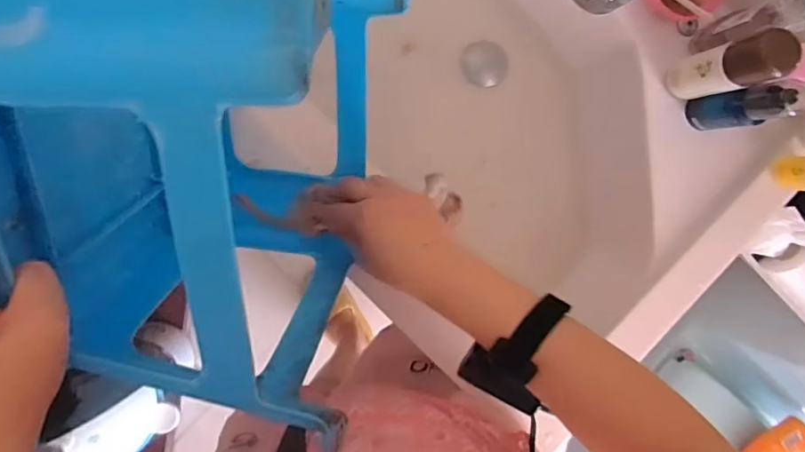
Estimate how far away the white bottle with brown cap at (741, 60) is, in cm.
48.6
